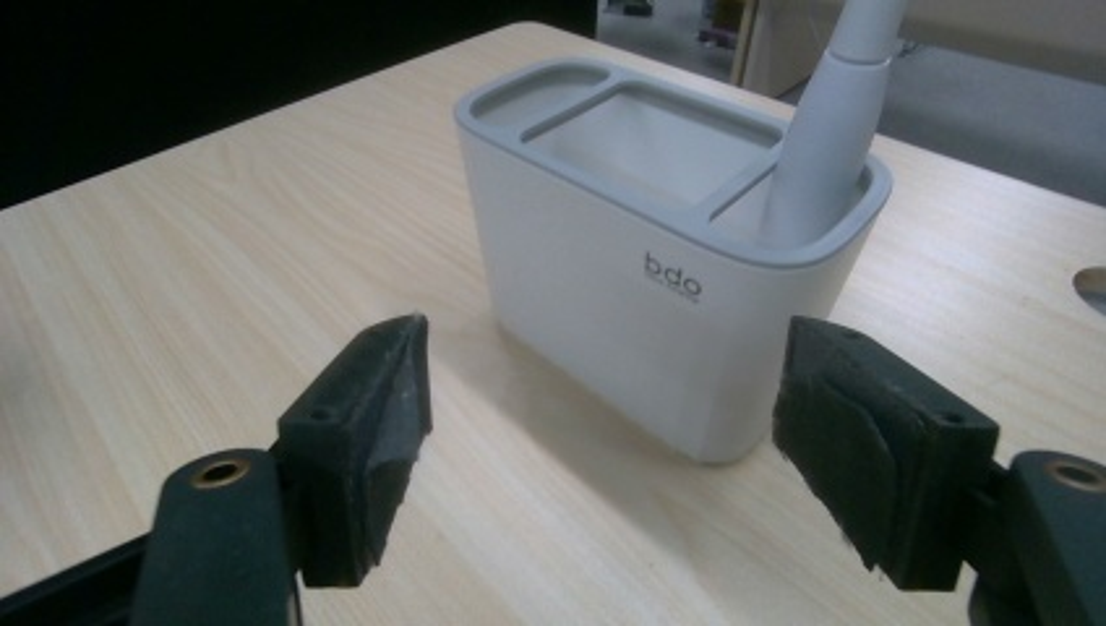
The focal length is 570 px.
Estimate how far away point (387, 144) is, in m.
0.423
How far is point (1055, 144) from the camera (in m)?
1.633
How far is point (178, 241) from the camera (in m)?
0.349
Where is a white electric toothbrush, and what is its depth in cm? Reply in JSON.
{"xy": [828, 142], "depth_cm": 15.9}
